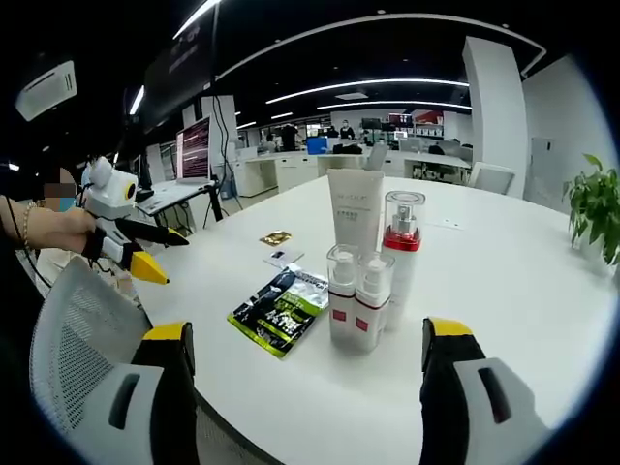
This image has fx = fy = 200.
Prompt: Would you say point x=332, y=245 sits under 310 millimeters away from the camera?
Response: nope

Prompt: which one is more distant the red collar located at x=402, y=242 or point x=265, y=139
Use a full sentence.
Response: In terms of distance to the camera, between the red collar located at x=402, y=242 and point x=265, y=139 the larger belongs to point x=265, y=139.

Prompt: What's the camera depth reading for the tall white tube located at x=355, y=213? Use a full sentence.
Response: Looking through the camera, the tall white tube located at x=355, y=213 is about 206 millimeters away.

Prompt: At what distance from the camera does point x=339, y=349 appear? Use a full sentence.
Response: Seen from the camera, point x=339, y=349 lies at a depth of 216 millimeters.

Prompt: What's the distance to point x=393, y=87 from the camera position? Use a full sentence.
Response: Point x=393, y=87 appears at a camera distance of 4174 millimeters.

Prompt: Is point x=410, y=343 set back farther from the camera than point x=168, y=168?
Response: nope

